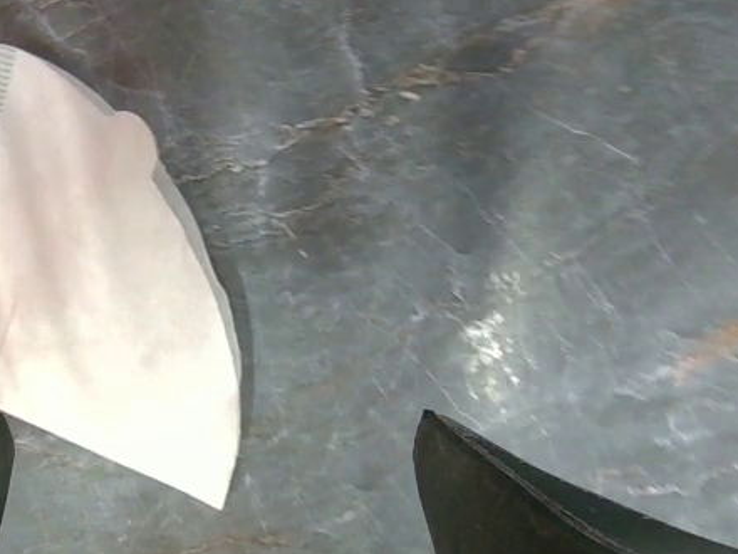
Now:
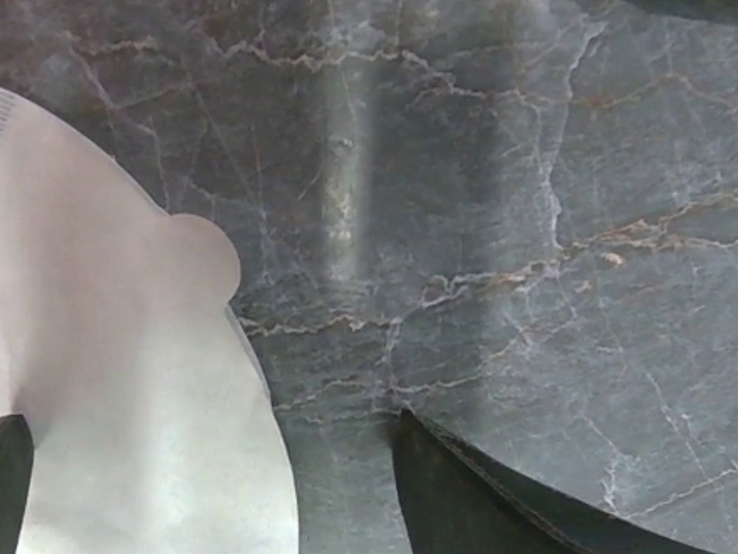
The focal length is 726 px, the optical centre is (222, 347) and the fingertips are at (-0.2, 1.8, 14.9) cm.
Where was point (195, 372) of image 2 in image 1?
[141, 227]
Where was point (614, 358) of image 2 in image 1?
[431, 174]
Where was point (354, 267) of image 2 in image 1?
[227, 126]
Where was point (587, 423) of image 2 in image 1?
[424, 230]
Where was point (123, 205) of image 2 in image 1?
[83, 111]
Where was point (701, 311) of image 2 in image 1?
[490, 129]
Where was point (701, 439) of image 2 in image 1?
[520, 235]
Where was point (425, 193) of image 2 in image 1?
[263, 67]
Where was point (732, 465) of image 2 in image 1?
[553, 257]
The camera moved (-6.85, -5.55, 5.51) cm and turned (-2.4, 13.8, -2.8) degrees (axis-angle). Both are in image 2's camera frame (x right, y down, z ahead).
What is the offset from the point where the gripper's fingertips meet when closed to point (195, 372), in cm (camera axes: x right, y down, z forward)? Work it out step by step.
In image 1: (141, 227)
Lens distortion: small
Corrected for the turn = (141, 227) rotated by (2.4, -13.8, 2.8) degrees = (-39, 179)
Shift in x = -39 - 195 = -234 px
Pixels from centre = -39 - 222 = -261 px
Depth = (focal length · move right - pixels from centre · move ahead) / shift = (726 · (-6.85) - (-261) · 5.51) / (-234) = (-4973.1 - (-1438.11)) / (-234) = -3534.99 / (-234) = 15.1 cm
Right of the camera = (x - centre x) · depth / focal length = (195 - 222) · 15.1 / 726 = -0.6 cm
Down from the camera = (y - centre y) · depth / focal length = (372 - 347) · 15.1 / 726 = 0.5 cm
From the fingertips = (right, down, depth) - fingertips = (-0.6, 0.5, 15.1) - (-0.2, 1.8, 14.9) = (-0.4, -1.3, 0.2) cm
Between the fingers? maybe
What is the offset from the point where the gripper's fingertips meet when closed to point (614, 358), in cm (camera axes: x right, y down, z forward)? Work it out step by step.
In image 1: (431, 174)
Lens distortion: small
Corrected for the turn = (431, 174) rotated by (2.4, -13.8, 2.8) degrees = (260, 155)
Shift in x = 260 - 614 = -354 px
Pixels from centre = 260 - 222 = 38 px
Depth = (focal length · move right - pixels from centre · move ahead) / shift = (726 · (-6.85) - 38 · 5.51) / (-354) = (-4973.1 - 209.38) / (-354) = -5182.48 / (-354) = 14.6 cm
Right of the camera = (x - centre x) · depth / focal length = (614 - 222) · 14.6 / 726 = 7.9 cm
Down from the camera = (y - centre y) · depth / focal length = (358 - 347) · 14.6 / 726 = 0.2 cm
From the fingertips = (right, down, depth) - fingertips = (7.9, 0.2, 14.6) - (-0.2, 1.8, 14.9) = (8.1, -1.6, -0.3) cm
Between the fingers? no
